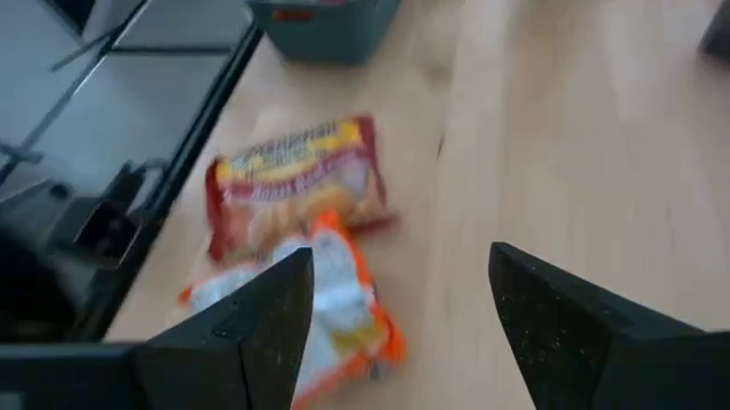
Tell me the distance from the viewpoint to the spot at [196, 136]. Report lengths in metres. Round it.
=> about 0.37 metres
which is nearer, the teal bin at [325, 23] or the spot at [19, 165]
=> the teal bin at [325, 23]
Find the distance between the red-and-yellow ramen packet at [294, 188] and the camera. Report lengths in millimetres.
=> about 285 millimetres
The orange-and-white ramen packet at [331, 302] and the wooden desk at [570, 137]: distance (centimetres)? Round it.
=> about 24 centimetres
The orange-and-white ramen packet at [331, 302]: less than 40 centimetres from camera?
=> yes
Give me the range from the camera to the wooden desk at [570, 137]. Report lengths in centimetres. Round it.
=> about 30 centimetres
